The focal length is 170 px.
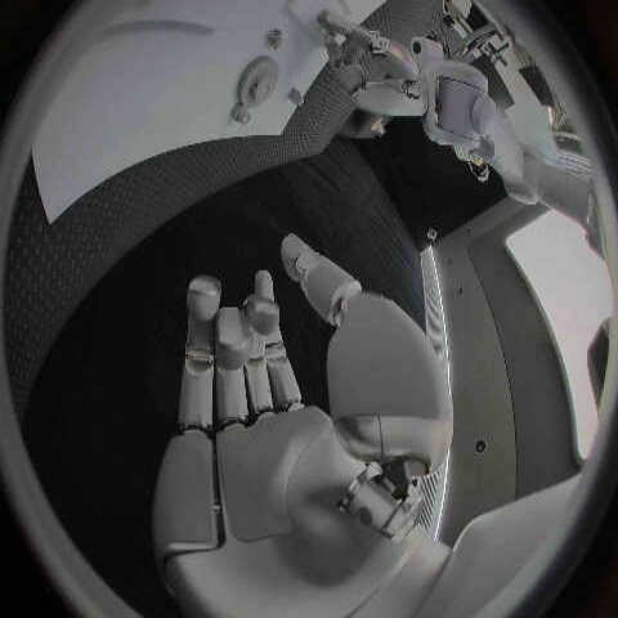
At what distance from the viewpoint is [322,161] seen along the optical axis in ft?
4.87

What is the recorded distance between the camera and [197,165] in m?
0.19

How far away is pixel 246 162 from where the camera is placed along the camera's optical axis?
0.30 meters

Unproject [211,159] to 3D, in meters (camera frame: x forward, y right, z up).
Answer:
(0.205, -0.141, 0.182)

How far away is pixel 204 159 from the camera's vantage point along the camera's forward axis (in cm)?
19.1

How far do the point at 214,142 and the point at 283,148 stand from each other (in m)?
0.25

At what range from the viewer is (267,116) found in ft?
0.73

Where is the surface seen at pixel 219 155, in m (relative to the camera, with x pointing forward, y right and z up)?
(0.214, -0.133, 0.194)

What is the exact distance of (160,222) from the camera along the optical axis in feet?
0.64

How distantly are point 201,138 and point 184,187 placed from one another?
69 mm

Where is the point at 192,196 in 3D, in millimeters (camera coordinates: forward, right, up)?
(229, -184, 148)

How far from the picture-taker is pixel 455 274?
2079mm

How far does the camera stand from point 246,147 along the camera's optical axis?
0.26 m

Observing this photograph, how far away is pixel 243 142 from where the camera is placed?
238mm
